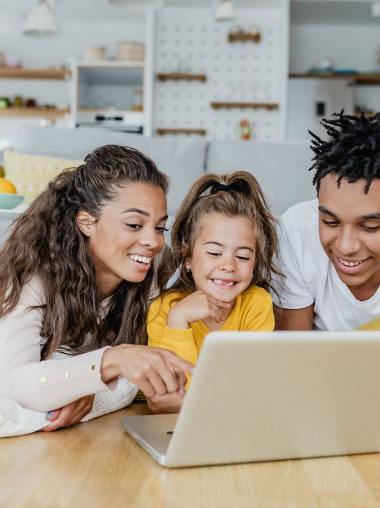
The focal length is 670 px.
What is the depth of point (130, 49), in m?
6.17
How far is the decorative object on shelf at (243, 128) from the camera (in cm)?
620.7
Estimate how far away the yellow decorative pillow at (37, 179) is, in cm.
297.1
